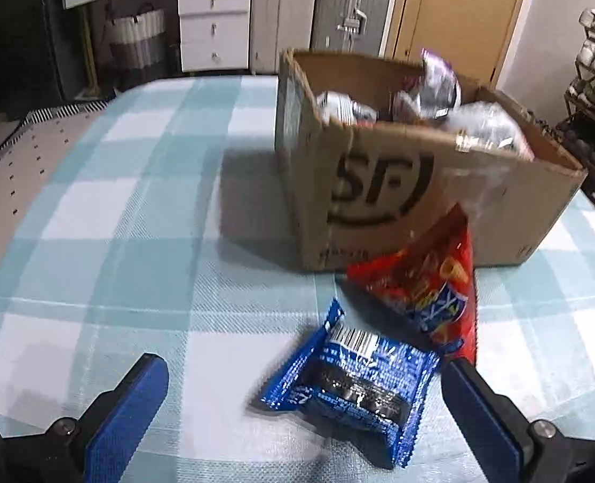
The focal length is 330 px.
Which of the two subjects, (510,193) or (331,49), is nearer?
(510,193)

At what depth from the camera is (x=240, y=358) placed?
172mm

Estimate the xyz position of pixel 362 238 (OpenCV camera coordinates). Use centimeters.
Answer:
(3.8, -0.2, 18.9)

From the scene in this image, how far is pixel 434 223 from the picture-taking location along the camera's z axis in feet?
0.596

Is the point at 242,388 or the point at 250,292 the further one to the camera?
the point at 250,292

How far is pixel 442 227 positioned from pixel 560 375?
0.504 feet

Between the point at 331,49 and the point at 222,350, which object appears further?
the point at 331,49

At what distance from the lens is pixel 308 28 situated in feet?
4.410

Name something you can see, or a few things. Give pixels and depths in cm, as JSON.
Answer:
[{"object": "blue packet", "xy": [356, 387], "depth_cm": 13.9}, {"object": "cardboard box", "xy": [420, 195], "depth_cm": 16.8}]

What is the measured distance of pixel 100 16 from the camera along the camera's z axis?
1.299 meters

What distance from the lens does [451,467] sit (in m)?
0.132

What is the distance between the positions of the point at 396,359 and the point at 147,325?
0.472 ft

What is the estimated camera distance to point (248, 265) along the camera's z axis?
0.217 m

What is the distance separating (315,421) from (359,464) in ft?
0.109

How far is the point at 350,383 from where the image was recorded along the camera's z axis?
14.0 cm

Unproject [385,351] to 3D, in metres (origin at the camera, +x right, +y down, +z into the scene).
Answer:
(0.044, 0.055, 0.154)

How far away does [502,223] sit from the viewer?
0.189 metres

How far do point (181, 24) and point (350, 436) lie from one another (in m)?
1.721
